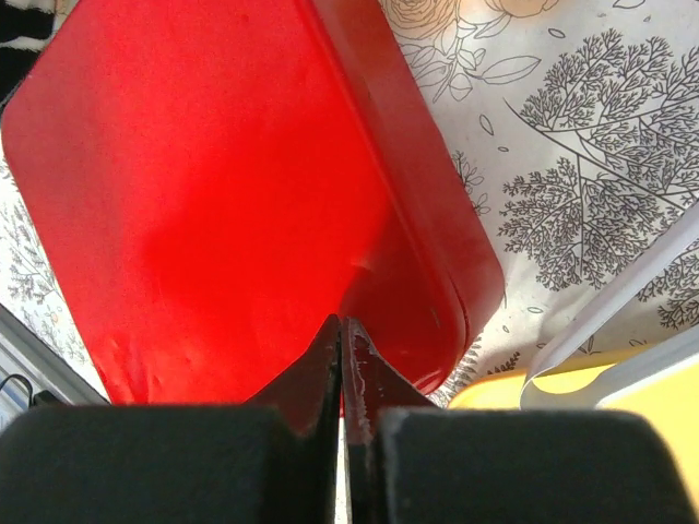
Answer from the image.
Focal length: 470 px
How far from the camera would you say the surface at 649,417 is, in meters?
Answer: approx. 0.175 m
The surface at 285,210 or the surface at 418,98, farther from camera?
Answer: the surface at 418,98
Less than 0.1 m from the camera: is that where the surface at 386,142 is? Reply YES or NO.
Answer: NO
